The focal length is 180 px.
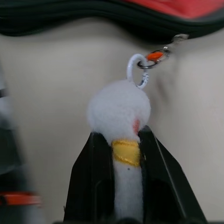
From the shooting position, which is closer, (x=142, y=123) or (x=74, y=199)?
(x=74, y=199)

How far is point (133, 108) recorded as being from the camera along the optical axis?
7.5 centimetres

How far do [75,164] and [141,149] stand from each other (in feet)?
0.082

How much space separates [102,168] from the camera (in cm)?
6.1

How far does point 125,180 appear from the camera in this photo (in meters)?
0.063

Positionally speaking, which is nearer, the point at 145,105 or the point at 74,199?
the point at 74,199

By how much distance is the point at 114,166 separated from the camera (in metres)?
0.064

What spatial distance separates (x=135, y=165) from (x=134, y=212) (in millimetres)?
15

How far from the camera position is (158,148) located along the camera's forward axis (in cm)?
7.0

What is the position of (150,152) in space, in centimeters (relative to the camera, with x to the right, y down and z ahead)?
(1.4, 1.5, 6.7)

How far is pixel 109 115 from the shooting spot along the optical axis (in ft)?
0.241

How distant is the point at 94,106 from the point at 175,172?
4.0 centimetres

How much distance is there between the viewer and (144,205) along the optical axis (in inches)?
2.47

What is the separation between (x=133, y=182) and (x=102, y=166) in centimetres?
1.2

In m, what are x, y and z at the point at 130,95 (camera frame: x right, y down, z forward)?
(0.008, -0.007, 0.077)

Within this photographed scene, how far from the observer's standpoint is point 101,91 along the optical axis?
84mm

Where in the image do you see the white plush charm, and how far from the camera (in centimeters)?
(120, 114), 7.3 centimeters
